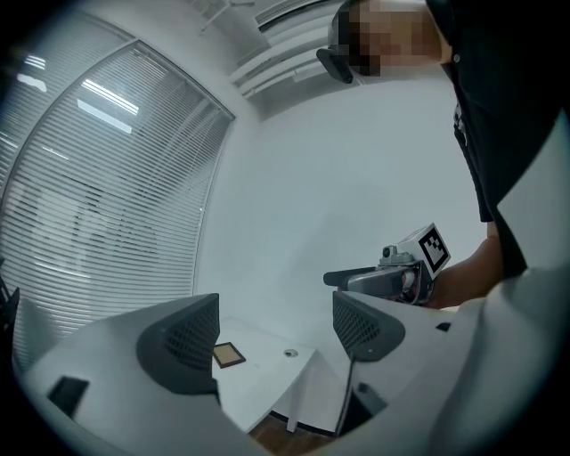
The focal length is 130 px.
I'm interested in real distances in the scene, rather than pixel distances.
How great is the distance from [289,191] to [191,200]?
0.613 m

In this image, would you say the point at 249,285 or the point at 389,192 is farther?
the point at 249,285

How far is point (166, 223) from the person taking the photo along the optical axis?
1.890 ft

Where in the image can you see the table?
(267, 378)

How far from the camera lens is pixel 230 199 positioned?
94.2 cm

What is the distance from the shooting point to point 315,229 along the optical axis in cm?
71.8

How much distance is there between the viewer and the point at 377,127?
64.9cm

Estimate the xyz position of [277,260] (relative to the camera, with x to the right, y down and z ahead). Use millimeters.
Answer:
(-44, 195, 787)

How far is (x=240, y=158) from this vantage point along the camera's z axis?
3.417 feet

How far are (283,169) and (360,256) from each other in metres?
0.754

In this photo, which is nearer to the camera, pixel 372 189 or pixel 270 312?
pixel 372 189

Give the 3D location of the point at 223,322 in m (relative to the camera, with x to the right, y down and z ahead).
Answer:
(-0.391, 0.603, 0.705)

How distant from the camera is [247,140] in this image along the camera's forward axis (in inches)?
43.58

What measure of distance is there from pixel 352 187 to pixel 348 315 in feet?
2.411

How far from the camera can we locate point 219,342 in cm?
50.2

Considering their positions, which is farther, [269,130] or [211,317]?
[269,130]

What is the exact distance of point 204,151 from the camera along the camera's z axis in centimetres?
76.0

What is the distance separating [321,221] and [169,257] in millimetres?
845
